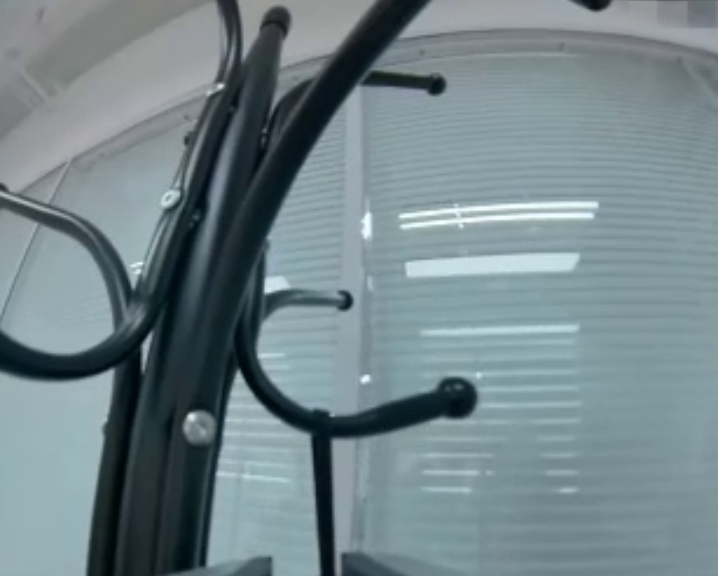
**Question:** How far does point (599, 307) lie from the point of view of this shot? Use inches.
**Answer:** Its depth is about 17.9 inches.

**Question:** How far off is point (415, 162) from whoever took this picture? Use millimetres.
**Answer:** Its depth is about 633 millimetres.

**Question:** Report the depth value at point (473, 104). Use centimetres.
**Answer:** 70.7 centimetres.

